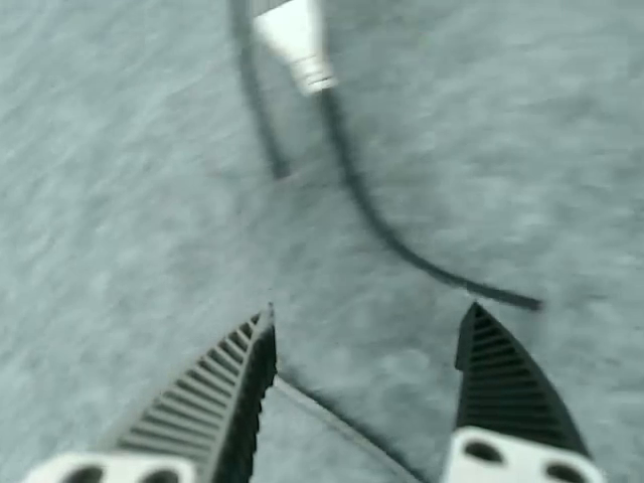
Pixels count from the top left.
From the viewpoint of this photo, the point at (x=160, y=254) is 0.204 m away.
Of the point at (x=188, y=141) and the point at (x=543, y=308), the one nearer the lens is the point at (x=543, y=308).
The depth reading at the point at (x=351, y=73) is 0.197 m.
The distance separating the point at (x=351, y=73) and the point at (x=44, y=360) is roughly 0.189 m.
